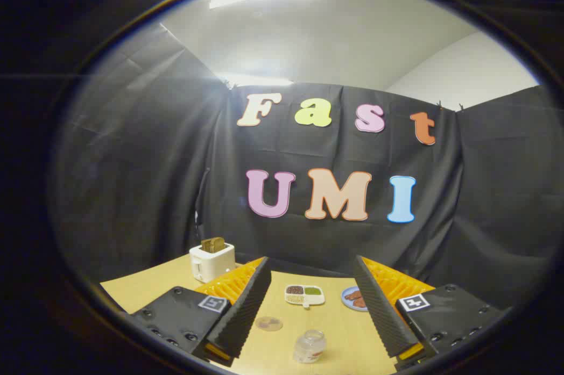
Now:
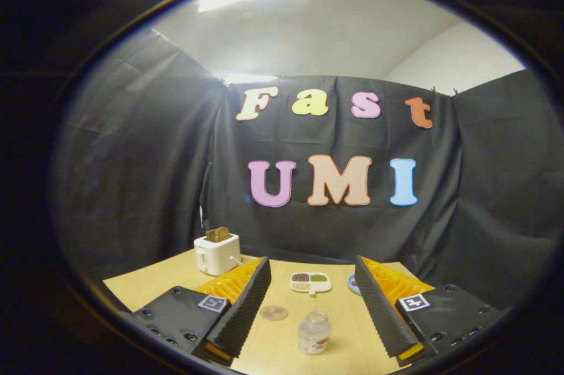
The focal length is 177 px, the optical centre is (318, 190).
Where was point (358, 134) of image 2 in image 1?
[360, 148]
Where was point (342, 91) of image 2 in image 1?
[347, 102]
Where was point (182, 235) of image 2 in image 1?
[177, 240]
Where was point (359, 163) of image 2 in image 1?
[359, 179]
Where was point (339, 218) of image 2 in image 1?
[335, 232]
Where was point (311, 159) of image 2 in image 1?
[311, 172]
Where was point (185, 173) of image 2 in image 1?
[182, 177]
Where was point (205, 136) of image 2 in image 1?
[205, 140]
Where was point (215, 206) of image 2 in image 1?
[211, 213]
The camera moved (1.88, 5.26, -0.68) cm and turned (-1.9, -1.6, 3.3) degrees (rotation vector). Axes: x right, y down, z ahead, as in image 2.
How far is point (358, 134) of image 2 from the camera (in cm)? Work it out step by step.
Match in image 1: (360, 148)
Lens distortion: too large to triangulate
Depth by eye ≈ 95.5 cm
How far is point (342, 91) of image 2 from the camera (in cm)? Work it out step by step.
Match in image 1: (347, 102)
Lens distortion: too large to triangulate
Depth by eye ≈ 102.3 cm
